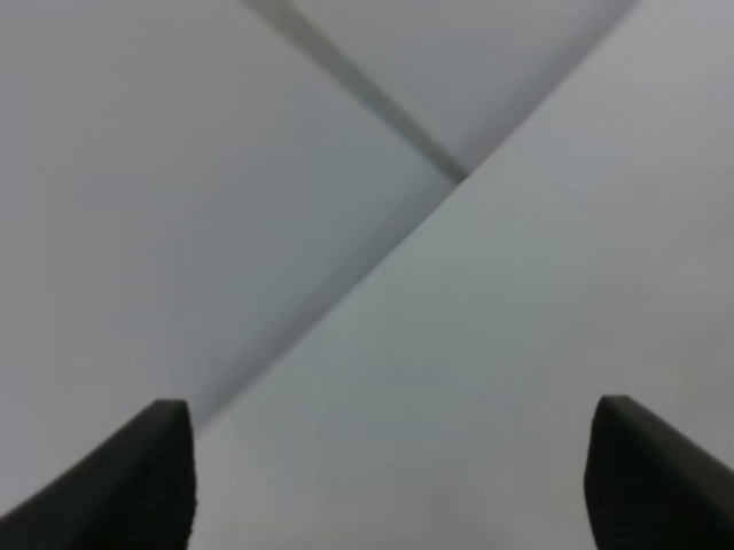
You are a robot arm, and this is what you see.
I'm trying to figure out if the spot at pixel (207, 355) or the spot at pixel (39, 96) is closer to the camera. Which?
the spot at pixel (39, 96)
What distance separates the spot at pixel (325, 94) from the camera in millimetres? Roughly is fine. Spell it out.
three hundred ninety-seven millimetres
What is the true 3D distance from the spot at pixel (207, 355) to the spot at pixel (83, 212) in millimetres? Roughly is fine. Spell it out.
one hundred thirteen millimetres
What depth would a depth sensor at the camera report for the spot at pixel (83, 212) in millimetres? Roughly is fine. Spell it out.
three hundred sixty-four millimetres
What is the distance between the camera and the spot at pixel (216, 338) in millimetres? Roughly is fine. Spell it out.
four hundred twenty-four millimetres
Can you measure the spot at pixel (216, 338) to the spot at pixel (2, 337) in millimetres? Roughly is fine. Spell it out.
one hundred thirteen millimetres
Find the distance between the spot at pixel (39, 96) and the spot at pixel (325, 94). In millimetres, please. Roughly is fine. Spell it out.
one hundred forty-seven millimetres
